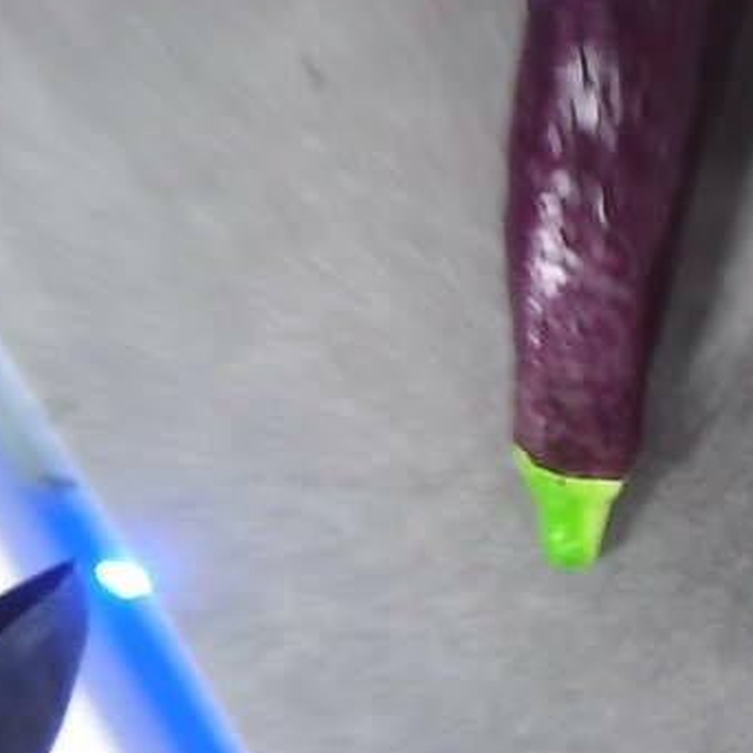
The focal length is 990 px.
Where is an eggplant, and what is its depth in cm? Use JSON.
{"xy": [602, 203], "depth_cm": 18.9}
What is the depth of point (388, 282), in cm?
23.5
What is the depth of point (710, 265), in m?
0.217
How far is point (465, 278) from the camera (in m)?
0.231
